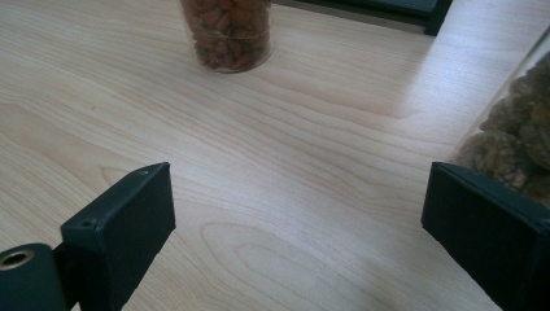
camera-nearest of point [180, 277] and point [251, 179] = point [180, 277]
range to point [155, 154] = 17.1 centimeters
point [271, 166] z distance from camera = 16.1 centimeters
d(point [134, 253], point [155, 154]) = 11.2 centimeters
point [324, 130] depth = 17.5 centimeters
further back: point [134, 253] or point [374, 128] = point [374, 128]
